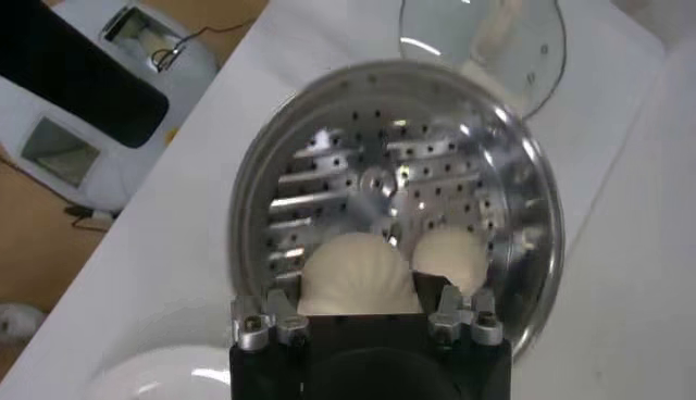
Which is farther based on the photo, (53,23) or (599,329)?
(53,23)

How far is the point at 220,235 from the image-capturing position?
489 mm

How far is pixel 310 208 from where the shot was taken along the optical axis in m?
0.365

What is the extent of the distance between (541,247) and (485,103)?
0.142 meters

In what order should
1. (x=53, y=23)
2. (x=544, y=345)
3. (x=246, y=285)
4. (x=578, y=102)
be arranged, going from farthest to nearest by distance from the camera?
1. (x=53, y=23)
2. (x=578, y=102)
3. (x=544, y=345)
4. (x=246, y=285)

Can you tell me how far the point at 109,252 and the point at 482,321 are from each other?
19.15 inches

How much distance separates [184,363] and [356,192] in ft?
1.038

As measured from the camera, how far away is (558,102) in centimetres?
58.3

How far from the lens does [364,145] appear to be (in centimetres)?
37.5

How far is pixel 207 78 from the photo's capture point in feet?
3.329

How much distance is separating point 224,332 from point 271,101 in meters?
0.325

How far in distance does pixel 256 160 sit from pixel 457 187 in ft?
0.691

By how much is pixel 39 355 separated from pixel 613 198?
855 millimetres

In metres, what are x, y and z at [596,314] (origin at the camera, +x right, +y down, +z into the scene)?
(0.382, 0.168, 0.550)

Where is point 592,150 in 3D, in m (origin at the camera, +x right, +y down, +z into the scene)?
(0.400, -0.092, 0.587)

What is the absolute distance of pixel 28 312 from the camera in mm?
1128

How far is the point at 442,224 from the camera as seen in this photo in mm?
372

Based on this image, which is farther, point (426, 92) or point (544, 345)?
point (544, 345)

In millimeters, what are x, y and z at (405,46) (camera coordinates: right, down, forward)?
(83, -243, 541)

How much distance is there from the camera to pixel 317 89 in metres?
0.316

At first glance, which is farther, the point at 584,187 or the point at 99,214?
the point at 99,214

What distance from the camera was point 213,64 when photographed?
1.038 metres

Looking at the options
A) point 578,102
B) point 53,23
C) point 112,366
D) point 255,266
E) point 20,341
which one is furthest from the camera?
point 20,341
